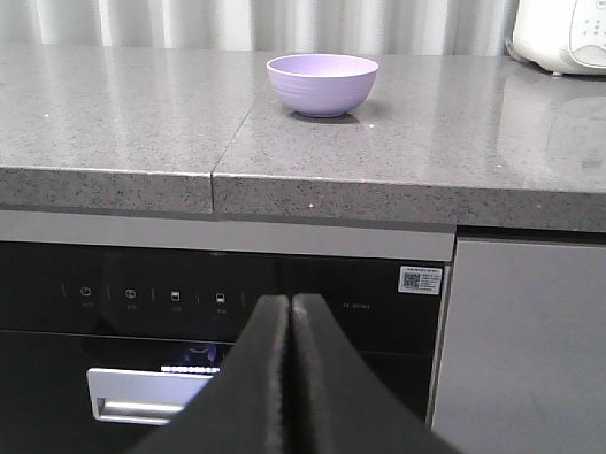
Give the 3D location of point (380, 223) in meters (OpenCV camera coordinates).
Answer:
(0.072, -0.003, 0.537)

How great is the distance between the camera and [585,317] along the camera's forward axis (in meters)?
0.565

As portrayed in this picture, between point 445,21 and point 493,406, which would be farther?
point 445,21

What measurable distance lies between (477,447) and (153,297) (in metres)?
0.392

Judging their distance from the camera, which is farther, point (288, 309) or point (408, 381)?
point (408, 381)

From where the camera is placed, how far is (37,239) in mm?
573

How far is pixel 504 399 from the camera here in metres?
0.621

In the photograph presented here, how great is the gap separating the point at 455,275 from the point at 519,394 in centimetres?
16.1

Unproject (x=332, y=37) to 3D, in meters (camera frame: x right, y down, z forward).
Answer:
(0.058, -0.368, 1.093)

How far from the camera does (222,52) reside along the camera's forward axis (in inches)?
41.79

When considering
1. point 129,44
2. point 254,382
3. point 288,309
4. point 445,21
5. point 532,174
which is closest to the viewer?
point 254,382

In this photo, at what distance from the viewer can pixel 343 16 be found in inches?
42.36

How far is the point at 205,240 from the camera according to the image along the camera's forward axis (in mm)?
560

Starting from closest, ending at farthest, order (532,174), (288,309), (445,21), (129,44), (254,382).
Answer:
(254,382)
(288,309)
(532,174)
(445,21)
(129,44)

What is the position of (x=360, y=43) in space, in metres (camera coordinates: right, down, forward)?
(0.110, -0.353, 1.082)

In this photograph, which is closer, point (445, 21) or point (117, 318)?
point (117, 318)

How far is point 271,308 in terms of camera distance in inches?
4.32

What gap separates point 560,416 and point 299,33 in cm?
78.0

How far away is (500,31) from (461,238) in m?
0.664

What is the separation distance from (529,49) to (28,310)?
0.817 metres

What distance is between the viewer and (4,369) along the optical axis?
657mm

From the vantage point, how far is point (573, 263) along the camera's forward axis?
53.9cm
